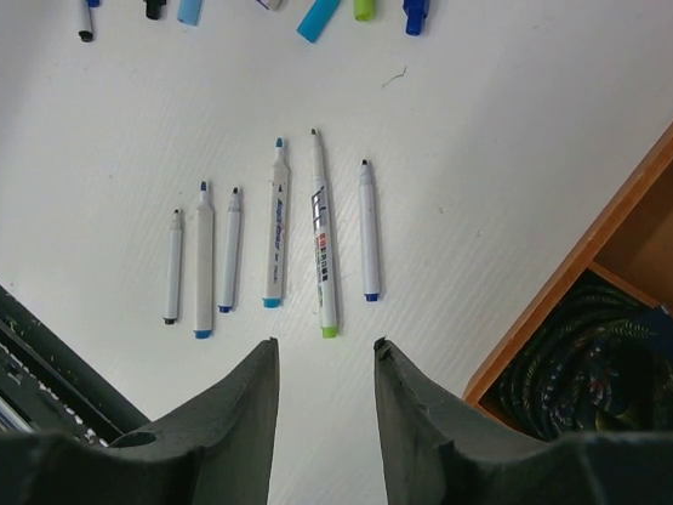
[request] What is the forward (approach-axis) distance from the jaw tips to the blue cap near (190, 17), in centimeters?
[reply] 27
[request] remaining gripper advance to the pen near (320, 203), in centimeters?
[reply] 15
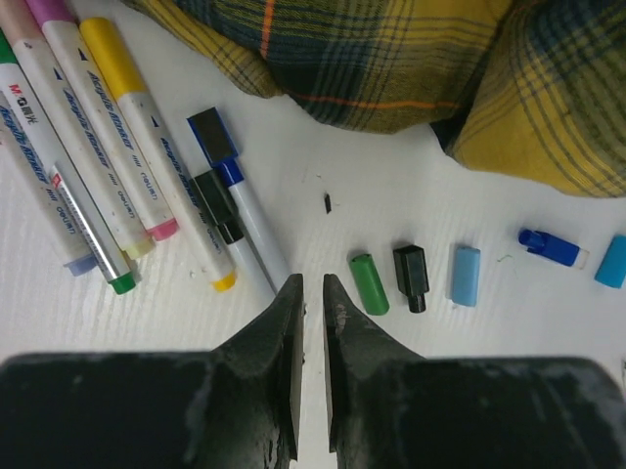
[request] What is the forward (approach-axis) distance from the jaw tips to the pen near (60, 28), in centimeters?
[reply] 7
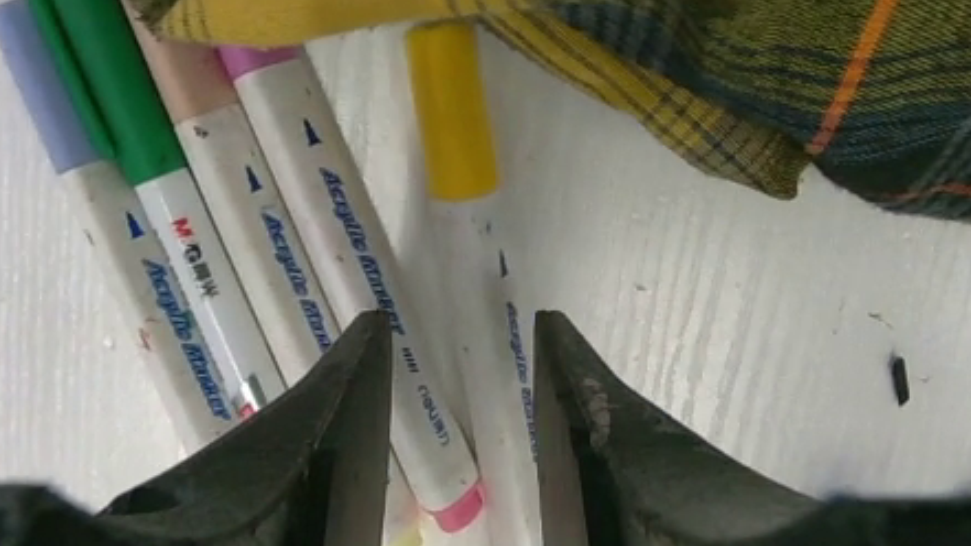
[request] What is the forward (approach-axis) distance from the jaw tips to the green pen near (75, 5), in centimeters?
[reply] 4
